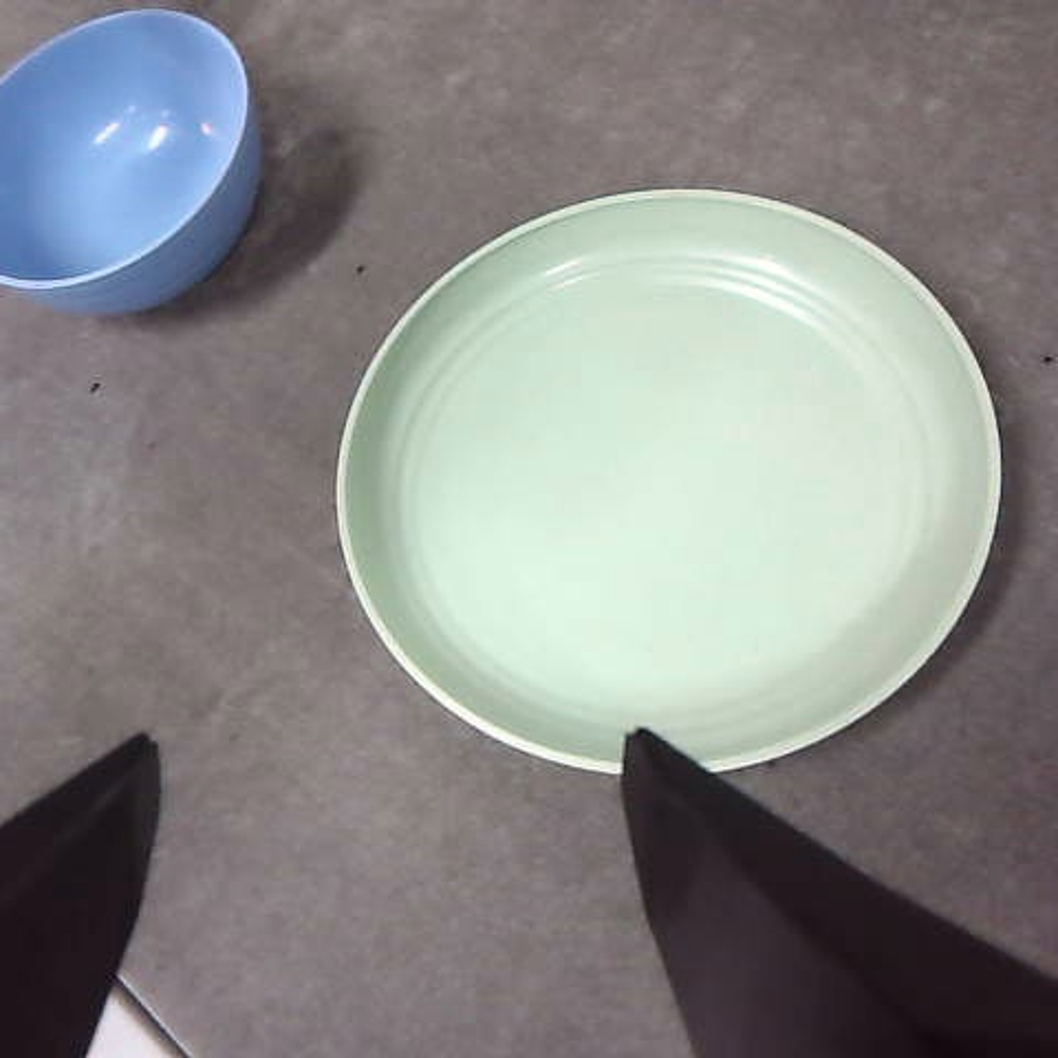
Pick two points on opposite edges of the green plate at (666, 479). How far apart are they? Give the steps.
True size ~ 19.8 cm
Edges: (337, 486), (998, 473)
Apparent size = sqrt((998 - 337)**2 + (486 - 473)**2) = 661 px
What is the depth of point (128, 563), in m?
0.380
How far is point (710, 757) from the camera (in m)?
0.283
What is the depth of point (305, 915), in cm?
31.4
